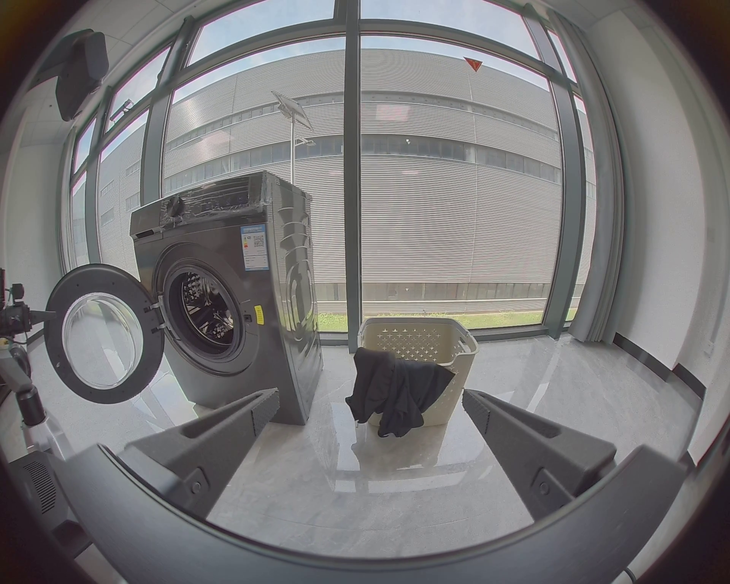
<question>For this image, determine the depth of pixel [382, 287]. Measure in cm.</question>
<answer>115.9</answer>
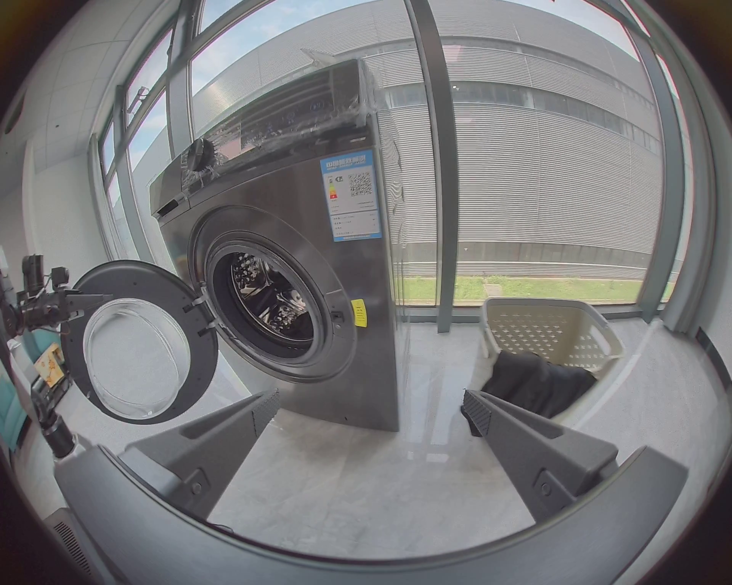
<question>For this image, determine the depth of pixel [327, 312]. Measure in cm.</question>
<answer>35.6</answer>
